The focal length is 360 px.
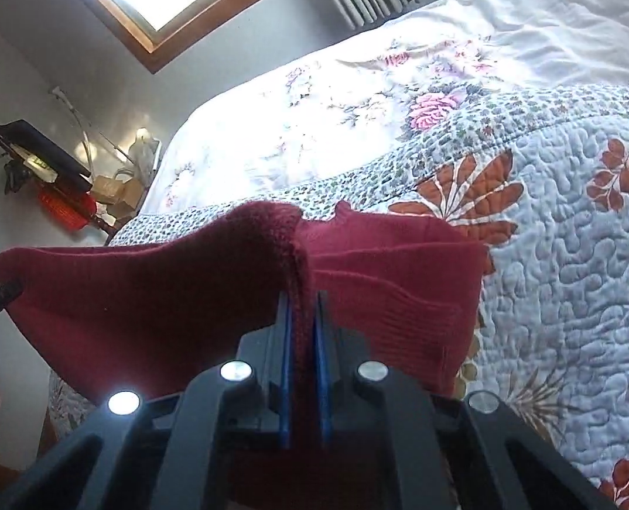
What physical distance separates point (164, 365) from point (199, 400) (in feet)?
0.389

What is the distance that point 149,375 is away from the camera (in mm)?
174

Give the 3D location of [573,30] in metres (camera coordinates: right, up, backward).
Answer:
(0.523, 0.420, -0.458)

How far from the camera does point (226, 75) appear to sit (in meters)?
2.077

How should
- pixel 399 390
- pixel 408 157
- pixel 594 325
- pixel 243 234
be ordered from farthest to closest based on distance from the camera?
pixel 408 157 > pixel 594 325 > pixel 243 234 > pixel 399 390

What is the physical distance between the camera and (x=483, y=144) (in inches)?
13.76

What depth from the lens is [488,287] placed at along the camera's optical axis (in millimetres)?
284

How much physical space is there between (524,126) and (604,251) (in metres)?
0.158

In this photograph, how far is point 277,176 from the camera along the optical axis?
2.915ft

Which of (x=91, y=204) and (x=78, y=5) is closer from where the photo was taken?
(x=78, y=5)

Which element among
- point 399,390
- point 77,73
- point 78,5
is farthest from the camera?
point 77,73

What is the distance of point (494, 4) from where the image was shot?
0.653 m

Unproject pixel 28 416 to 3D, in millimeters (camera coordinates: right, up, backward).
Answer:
(-1928, -1193, -1680)

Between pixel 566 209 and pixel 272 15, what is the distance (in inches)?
79.55

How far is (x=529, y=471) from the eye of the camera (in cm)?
5.2

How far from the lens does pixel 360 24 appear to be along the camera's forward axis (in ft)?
5.084

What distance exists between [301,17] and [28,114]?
2162 mm

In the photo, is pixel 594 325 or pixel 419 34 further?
pixel 419 34

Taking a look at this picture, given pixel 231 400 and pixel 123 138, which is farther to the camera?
pixel 123 138

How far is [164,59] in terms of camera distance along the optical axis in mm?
2026

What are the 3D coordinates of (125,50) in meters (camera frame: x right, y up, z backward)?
(-1.340, 1.415, -1.952)

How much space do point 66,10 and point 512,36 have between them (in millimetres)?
2717

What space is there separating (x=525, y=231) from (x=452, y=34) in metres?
0.723
